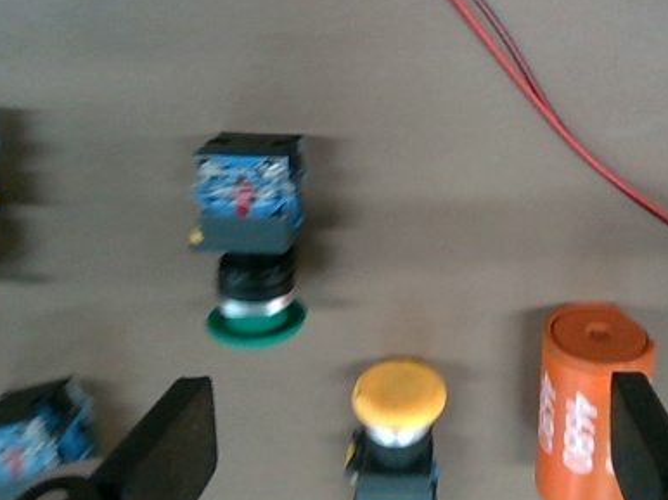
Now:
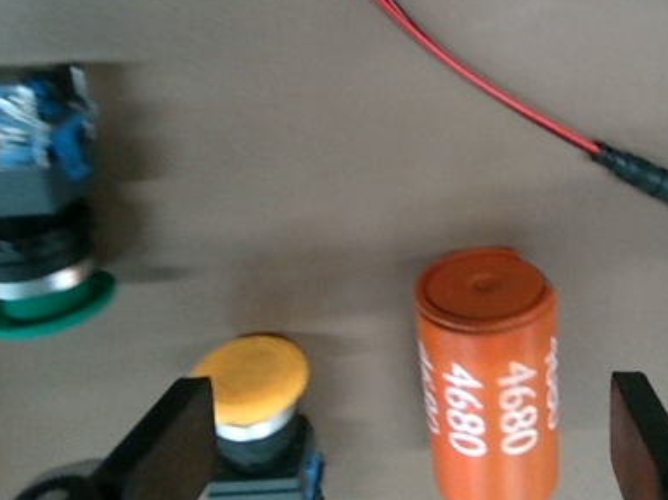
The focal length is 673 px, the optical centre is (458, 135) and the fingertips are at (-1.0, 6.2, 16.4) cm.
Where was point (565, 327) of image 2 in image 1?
[658, 373]
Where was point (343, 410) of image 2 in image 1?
[460, 428]
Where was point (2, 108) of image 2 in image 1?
[261, 172]
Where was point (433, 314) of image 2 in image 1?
[559, 353]
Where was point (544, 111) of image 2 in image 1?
[653, 200]
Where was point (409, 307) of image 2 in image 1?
[532, 346]
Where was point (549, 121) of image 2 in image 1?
[657, 209]
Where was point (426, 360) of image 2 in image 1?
[550, 390]
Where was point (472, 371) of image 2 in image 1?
[590, 402]
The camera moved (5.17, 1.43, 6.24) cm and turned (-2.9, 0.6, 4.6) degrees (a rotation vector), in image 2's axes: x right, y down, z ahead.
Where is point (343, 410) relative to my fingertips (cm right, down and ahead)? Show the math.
Match in image 1: (460, 428)
Lens distortion: small
Corrected for the turn = (460, 428) rotated by (2.9, -0.6, -4.6) degrees = (475, 388)
Parallax in x = 475 − 343 = 132 px
Pixels from centre = 475 − 458 = 17 px
Depth = (focal length × move right − pixels from centre × move ahead) / parallax = (673 × 5.17 − 17 × 6.24) / 132 = (3479.41 − 106.08) / 132 = 3373.33 / 132 = 25.6 cm
Right of the camera = (x − centre x) × depth / focal length = (343 − 458) × 25.6 / 673 = -4.4 cm
Down from the camera = (y − centre y) × depth / focal length = (410 − 135) × 25.6 / 673 = 10.5 cm
From the fingertips = (right, down, depth) − fingertips = (-4.4, 10.5, 25.6) − (-1.0, 6.2, 16.4) = (-3.4, 4.3, 9.2) cm
Is that point where the fingertips would close? no
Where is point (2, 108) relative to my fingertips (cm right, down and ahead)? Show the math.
Match in image 1: (261, 172)
Lens distortion: small
Corrected for the turn = (261, 172) rotated by (2.9, -0.6, -4.6) degrees = (256, 154)
Parallax in x = 256 − 2 = 254 px
Pixels from centre = 256 − 458 = -202 px
Depth = (focal length × move right − pixels from centre × move ahead) / parallax = (673 × 5.17 − (-202) × 6.24) / 254 = (3479.41 − (-1260.48)) / 254 = 4739.89 / 254 = 18.7 cm
Right of the camera = (x − centre x) × depth / focal length = (2 − 458) × 18.7 / 673 = -12.7 cm
Down from the camera = (y − centre y) × depth / focal length = (108 − 135) × 18.7 / 673 = -0.8 cm
From the fingertips = (right, down, depth) − fingertips = (-12.7, -0.8, 18.7) − (-1.0, 6.2, 16.4) = (-11.7, -7.0, 2.3) cm
Is that point where the fingertips would close? no
